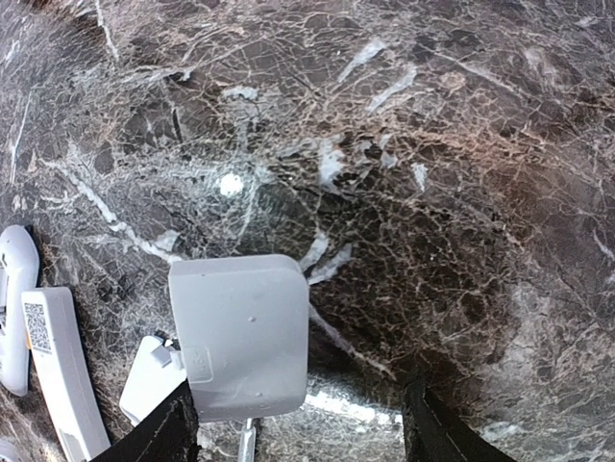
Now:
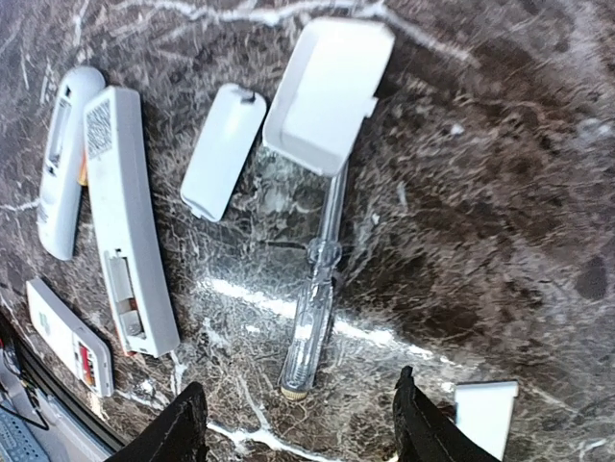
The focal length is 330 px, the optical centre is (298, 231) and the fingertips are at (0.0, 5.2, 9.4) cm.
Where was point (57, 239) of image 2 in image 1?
[12, 381]
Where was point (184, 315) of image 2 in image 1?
out of view
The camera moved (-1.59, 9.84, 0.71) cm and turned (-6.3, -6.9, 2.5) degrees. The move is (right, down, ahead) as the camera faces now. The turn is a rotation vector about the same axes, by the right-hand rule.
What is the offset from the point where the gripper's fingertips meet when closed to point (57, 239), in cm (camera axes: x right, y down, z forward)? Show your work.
Same point in image 1: (12, 381)
Lens distortion: too large to triangulate
Depth ≈ 19.7 cm
Right of the camera ≈ -17.7 cm
Down from the camera ≈ 0.6 cm
Offset = (right, down, depth) - fingertips = (-17.7, 0.6, 19.7) - (0.0, 5.2, 9.4) = (-17.7, -4.6, 10.3) cm
Would closing now pinch that exact spot? no
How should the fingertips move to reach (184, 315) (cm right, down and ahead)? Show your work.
Same point in image 1: out of view, so can't triangulate
Depth ≈ 17.0 cm
Right of the camera ≈ -6.3 cm
Down from the camera ≈ 4.6 cm
Offset = (right, down, depth) - fingertips = (-6.3, 4.6, 17.0) - (0.0, 5.2, 9.4) = (-6.3, -0.6, 7.6) cm
Would closing now pinch that exact spot? no
